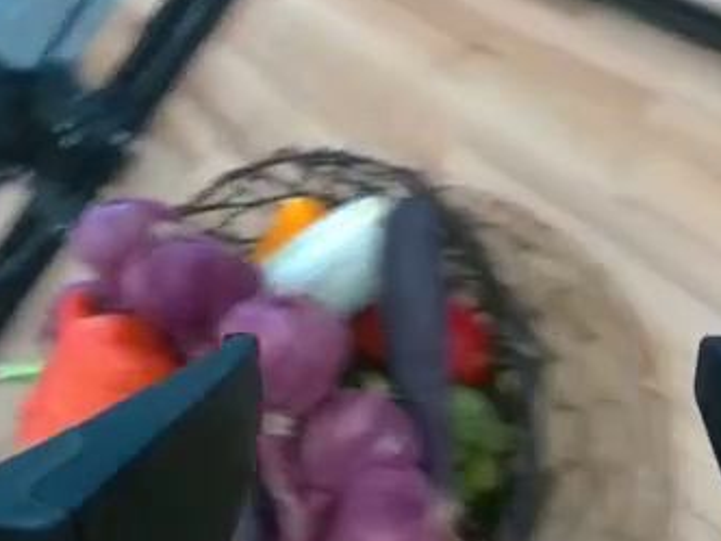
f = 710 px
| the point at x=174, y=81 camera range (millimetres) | 714 |
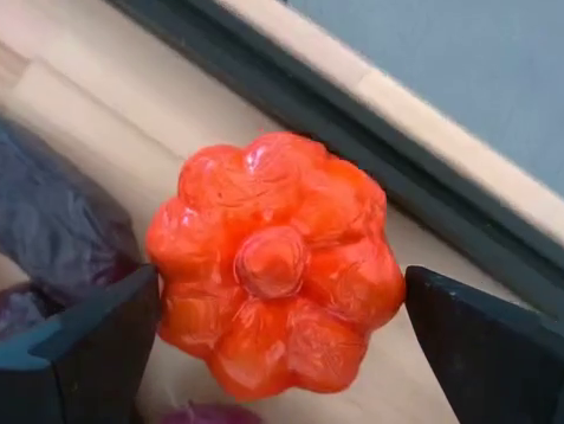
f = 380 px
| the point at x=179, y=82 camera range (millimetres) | 159 |
